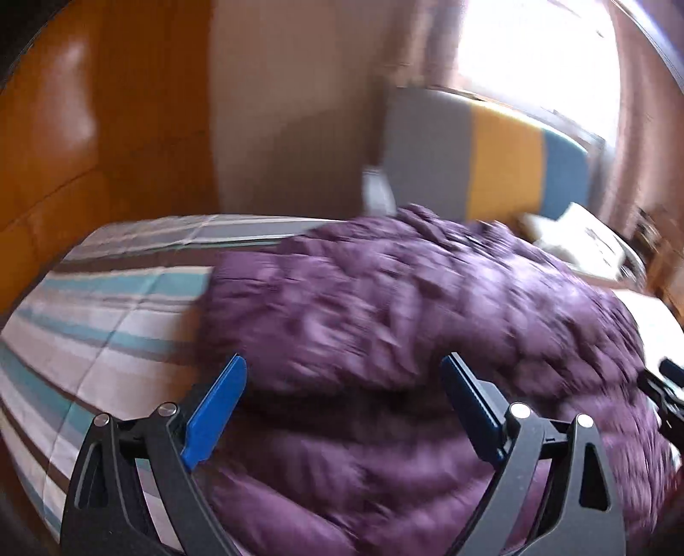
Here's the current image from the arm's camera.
Estimate how far from the lens the point at <189, 283> is. (in inches)

10.8

Pick the farther one: the point at <493, 425> or the point at <502, 219>.

point at <502, 219>

How much farther than the point at <122, 295> is the point at <413, 79> from the camera in inches?

23.6

is the point at <502, 139> nearer to camera compared to the point at <343, 177>

yes

I'm wondering how far the point at <122, 295> is from the point at <502, 219>. (in inches)

47.9

How much distance lies between the point at <502, 139> and the point at <493, 425>, point to point in inches?

45.2

